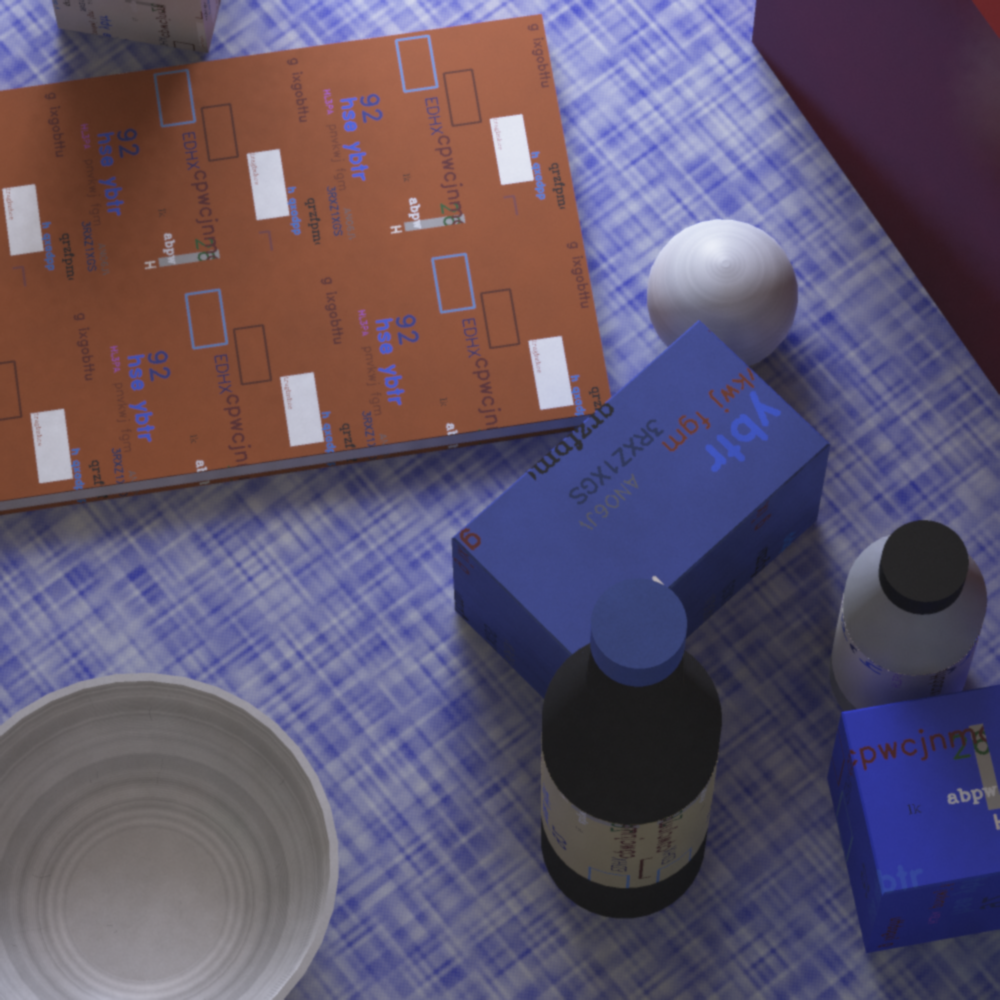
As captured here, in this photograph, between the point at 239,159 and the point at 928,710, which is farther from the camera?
the point at 239,159

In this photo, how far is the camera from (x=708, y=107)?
5.342 feet

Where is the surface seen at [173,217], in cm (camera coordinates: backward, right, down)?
(-159.6, -12.5, -10.8)

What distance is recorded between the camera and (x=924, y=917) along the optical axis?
1471 millimetres

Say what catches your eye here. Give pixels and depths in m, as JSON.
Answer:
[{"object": "bottle", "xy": [629, 757], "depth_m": 1.362}, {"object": "ball", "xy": [724, 287], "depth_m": 1.539}]

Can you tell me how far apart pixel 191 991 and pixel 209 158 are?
0.326 meters

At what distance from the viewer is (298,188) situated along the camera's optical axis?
1.601 meters

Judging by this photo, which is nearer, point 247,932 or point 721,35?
point 247,932

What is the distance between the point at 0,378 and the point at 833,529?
0.317m

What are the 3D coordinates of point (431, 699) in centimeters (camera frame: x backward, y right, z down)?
(-154.0, -2.5, 7.3)

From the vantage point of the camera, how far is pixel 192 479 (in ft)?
5.145

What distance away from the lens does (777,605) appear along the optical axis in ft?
5.094

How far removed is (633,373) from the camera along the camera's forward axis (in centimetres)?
158.7

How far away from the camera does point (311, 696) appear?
5.055 ft

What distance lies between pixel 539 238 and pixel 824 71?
0.409 feet

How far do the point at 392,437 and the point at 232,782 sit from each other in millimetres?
147

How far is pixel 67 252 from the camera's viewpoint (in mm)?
1591

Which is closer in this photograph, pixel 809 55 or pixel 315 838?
pixel 315 838
